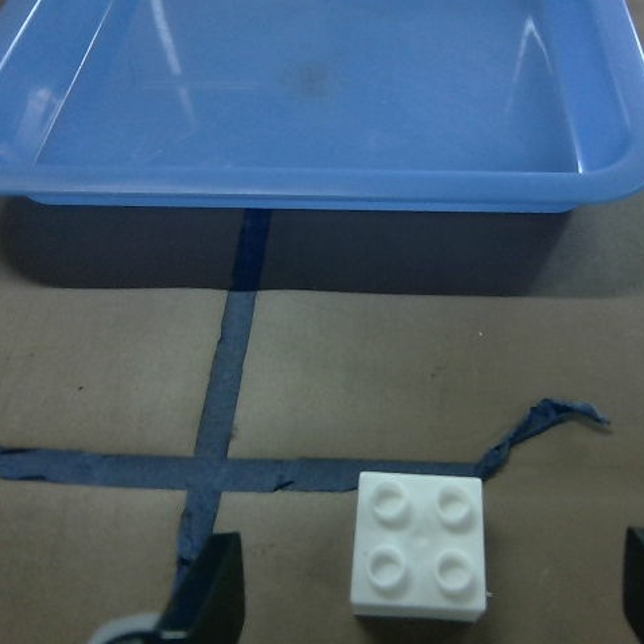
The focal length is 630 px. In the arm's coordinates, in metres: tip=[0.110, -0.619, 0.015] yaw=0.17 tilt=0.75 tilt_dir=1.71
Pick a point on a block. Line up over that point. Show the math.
Block: at (418, 566)
Where the gripper would land: (430, 546)
Error right in the picture ≈ -0.004 m
Error up in the picture ≈ -0.006 m
Picture right, in the arm's axes = (cos(yaw), sin(yaw)) = (cos(0.17), sin(0.17)) = (0.986, 0.169)
Picture up, in the arm's axes = (-sin(yaw), cos(yaw)) = (-0.169, 0.986)
Move = error right * picture right + error up * picture up = -0.004 * (0.986, 0.169) + (-0.006) * (-0.169, 0.986) = (-0.003, -0.007) m
Target = tip + move = (0.110, -0.619) + (-0.003, -0.007) = (0.107, -0.626) m
Distance to move = sqrt((-0.003)^2 + (-0.007)^2) = 0.008 m
Lined up before moving (within 0.02 m)? 0.008 < 0.02, so yes
